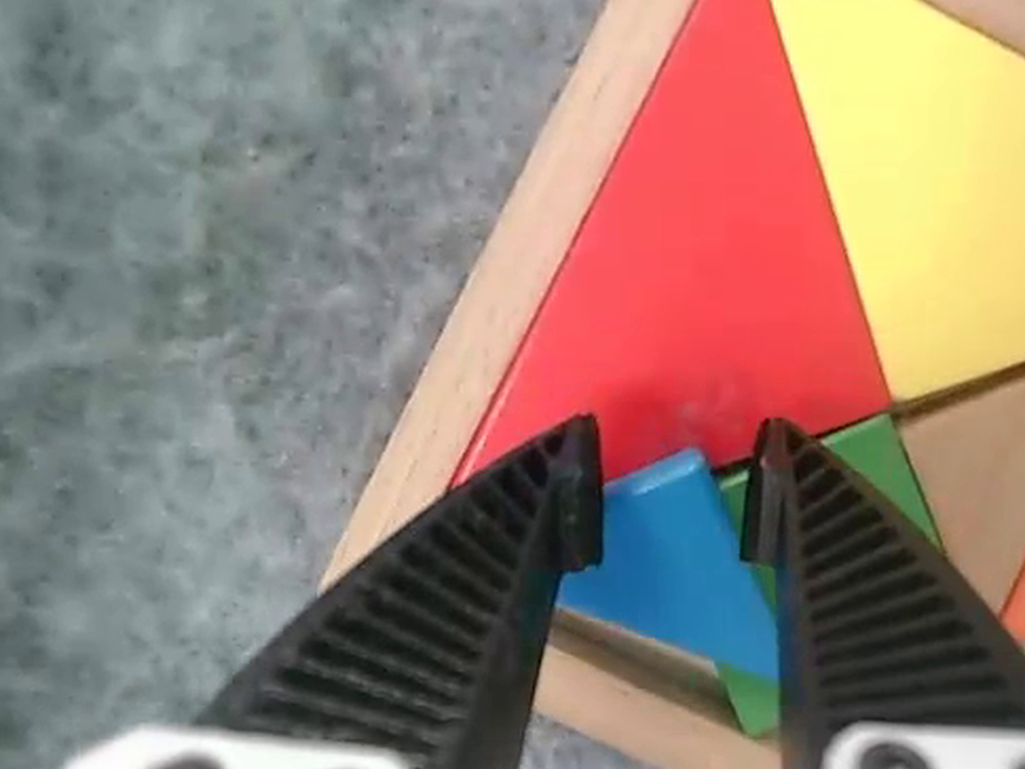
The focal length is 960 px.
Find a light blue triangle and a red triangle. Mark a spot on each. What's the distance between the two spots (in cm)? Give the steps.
Light blue triangle: pixel (671, 584), depth ≈ 13.2 cm
Red triangle: pixel (700, 311), depth ≈ 13.2 cm
Difference in the image plane ≈ 3.8 cm
Depth difference = 13.2 − 13.2 = 0.0 cm
Straight-line distance = √(difference in the image plane² + depth difference²) = √(3.8² + 0.0²) = 3.8 cm
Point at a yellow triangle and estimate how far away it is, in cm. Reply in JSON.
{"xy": [1023, 220], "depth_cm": 13.3}
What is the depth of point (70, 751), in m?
0.144
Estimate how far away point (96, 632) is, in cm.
14.3
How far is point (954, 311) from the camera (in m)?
0.133
